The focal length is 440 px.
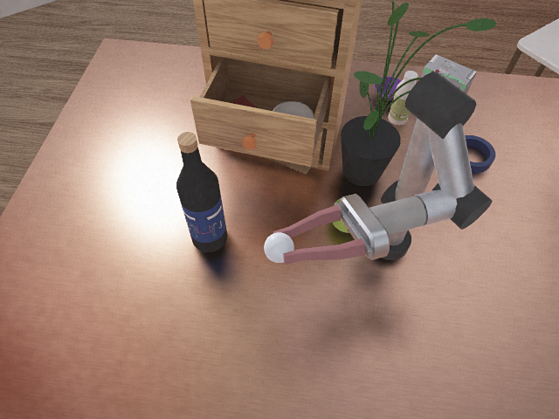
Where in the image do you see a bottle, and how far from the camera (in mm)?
[200,197], 770 mm

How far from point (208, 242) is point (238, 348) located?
216 mm

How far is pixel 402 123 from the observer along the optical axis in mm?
1138

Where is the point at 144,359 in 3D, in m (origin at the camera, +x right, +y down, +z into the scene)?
(-0.244, 0.271, 0.800)

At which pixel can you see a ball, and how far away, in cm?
(278, 246), 60.8 cm

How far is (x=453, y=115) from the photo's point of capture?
0.571 m

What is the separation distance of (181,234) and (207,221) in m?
0.144

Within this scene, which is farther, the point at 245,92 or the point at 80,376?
the point at 245,92

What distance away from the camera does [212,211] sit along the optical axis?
2.678 ft

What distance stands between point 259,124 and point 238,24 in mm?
177

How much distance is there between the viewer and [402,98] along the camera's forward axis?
42.21 inches

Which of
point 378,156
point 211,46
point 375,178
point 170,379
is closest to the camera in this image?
point 170,379

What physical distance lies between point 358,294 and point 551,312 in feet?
1.225

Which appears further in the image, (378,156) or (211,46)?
(378,156)

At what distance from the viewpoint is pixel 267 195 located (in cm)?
100.9

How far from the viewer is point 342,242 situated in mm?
943

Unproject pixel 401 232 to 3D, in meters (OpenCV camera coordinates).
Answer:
(0.236, 0.045, 0.858)

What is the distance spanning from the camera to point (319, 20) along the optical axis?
0.732 meters

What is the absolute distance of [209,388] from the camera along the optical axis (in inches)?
30.42
